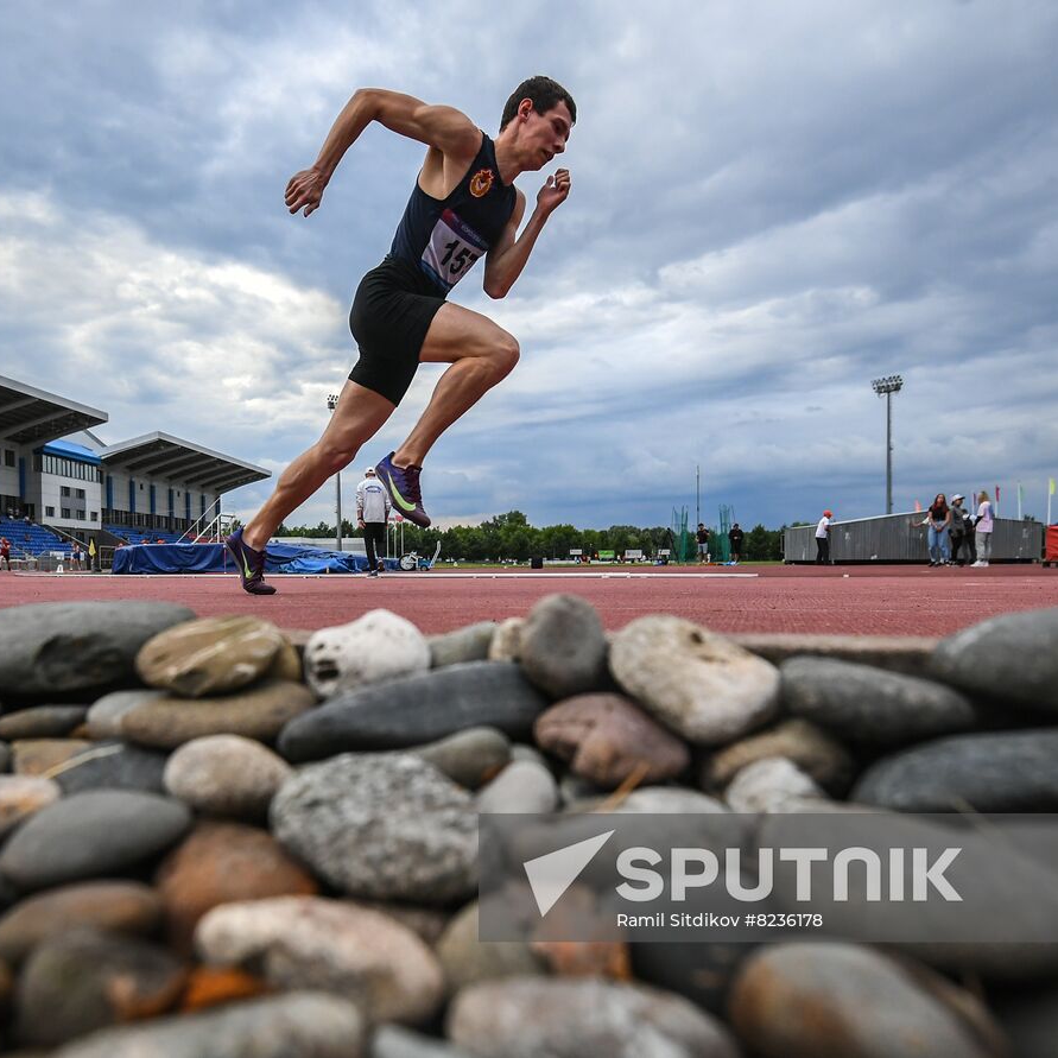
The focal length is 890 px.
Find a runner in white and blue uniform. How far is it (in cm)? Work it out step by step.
Pixel: (422, 286)
Edge pixels: (272, 591), (536, 77)
Span in the image = √((536 − 272)² + (591 − 77)²) = 578 px
Actual span ≈ 180.5 cm
Distance from the camera = focal length × actual span ÷ span in the image = 890 × 180.5 ÷ 578 = 277.9 cm
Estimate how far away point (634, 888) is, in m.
1.350
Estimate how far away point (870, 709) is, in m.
1.481
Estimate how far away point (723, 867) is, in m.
1.365
